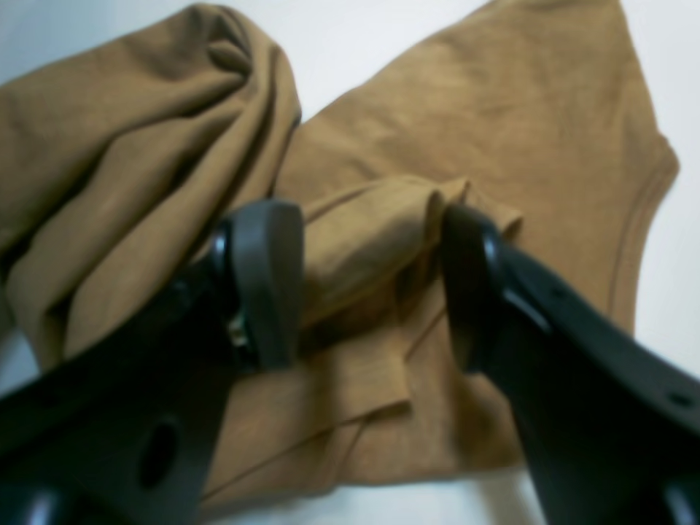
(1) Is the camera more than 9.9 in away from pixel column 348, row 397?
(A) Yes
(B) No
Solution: B
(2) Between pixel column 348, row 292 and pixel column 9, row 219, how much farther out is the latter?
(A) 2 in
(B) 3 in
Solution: B
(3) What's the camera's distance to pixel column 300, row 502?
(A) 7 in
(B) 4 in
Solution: A
